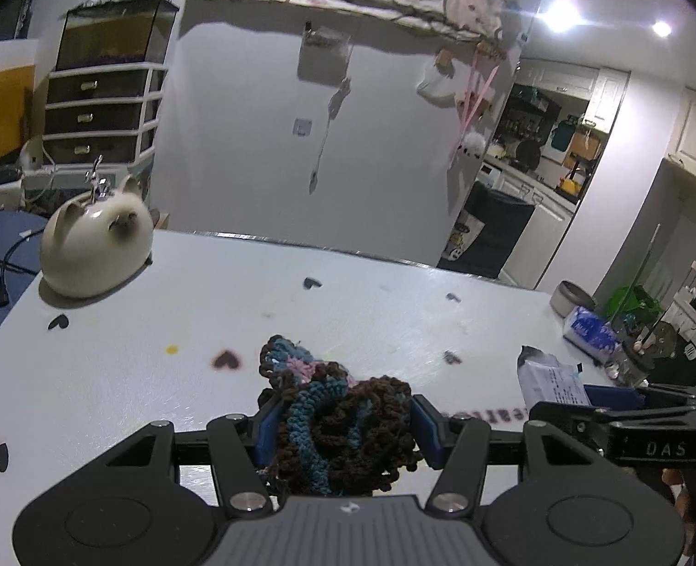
* **the pouch located at (550, 380) distance from the round tin located at (573, 299):** 596 millimeters
* **pixel (260, 329) depth from viewpoint:** 388 millimeters
* **straight-line distance the white table located at (120, 377) to the cream cat-shaped plush located at (95, 242):** 164 millimeters
* **foreground pick, the white table located at (120, 377) vs the cream cat-shaped plush located at (95, 242):** The white table
* **distance from camera to the blue tissue pack located at (589, 331):** 563 millimeters
* **pixel (113, 389) distance from viewpoint:** 256 millimeters
* **the pouch located at (550, 380) range from camera:** 186 millimeters
* **pixel (634, 329) vs the round tin located at (573, 299) depth delta:** 800 millimeters
